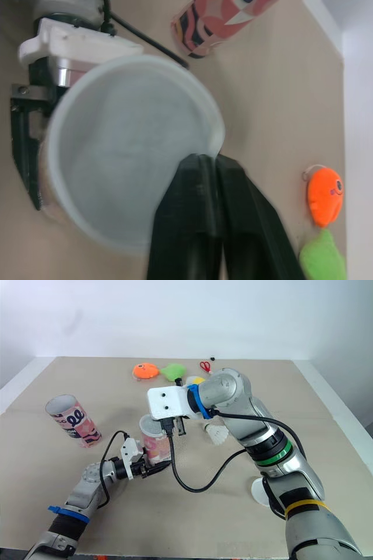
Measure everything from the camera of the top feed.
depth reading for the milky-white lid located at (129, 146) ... 4.1 inches.
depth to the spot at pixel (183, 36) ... 10.9 inches.
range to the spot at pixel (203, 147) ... 4.2 inches.
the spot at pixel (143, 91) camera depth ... 3.8 inches.
